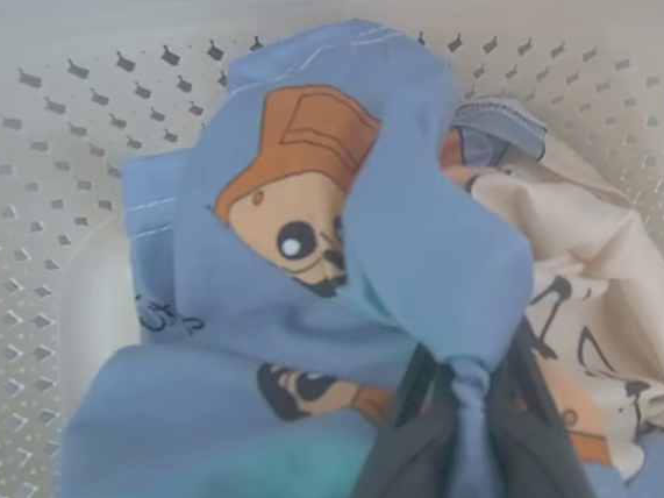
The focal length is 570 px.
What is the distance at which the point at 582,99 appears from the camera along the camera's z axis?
195 mm

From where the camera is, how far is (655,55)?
160mm

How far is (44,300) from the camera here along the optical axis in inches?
10.05

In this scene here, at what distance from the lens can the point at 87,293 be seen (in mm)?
259

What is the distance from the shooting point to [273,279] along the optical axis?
127mm

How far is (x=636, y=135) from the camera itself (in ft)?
0.620

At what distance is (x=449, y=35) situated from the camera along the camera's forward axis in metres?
0.173

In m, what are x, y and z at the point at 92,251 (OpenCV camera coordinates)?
(-0.094, 0.001, 0.258)

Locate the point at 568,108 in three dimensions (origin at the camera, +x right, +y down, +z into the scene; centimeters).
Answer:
(8.8, -5.4, 20.3)

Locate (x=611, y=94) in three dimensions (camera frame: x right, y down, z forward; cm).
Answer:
(9.7, -5.5, 18.5)

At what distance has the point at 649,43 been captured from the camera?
0.518 feet

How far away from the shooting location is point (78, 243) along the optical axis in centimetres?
25.7
